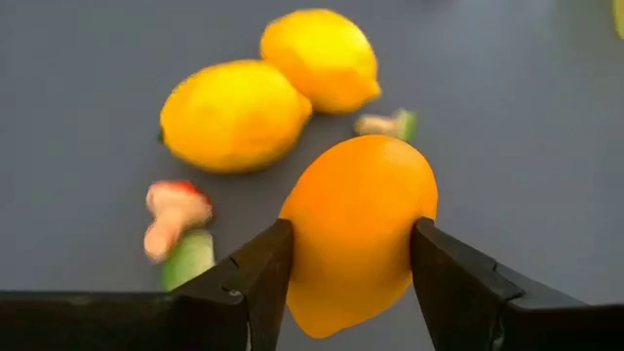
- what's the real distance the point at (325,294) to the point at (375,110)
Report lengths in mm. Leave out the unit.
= 140
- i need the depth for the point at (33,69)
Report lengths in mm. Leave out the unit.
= 166
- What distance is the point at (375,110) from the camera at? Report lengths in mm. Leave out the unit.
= 207
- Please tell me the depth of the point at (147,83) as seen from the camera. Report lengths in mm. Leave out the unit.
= 178
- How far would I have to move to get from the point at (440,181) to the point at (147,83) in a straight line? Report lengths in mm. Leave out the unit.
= 186
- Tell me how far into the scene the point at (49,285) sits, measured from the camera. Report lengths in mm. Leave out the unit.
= 139
